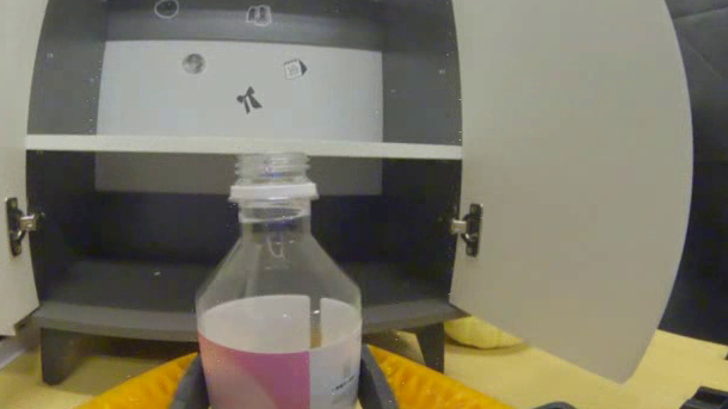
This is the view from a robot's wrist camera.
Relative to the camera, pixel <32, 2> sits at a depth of 0.218 m.
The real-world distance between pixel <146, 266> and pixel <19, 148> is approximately 0.266 m.
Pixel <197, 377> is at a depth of 0.119 m.
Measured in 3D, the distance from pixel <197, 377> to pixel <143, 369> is 0.399 m.
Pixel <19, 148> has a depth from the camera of 0.253 m.
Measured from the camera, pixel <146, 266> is 0.464 m away.
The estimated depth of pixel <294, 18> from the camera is 0.582 m.
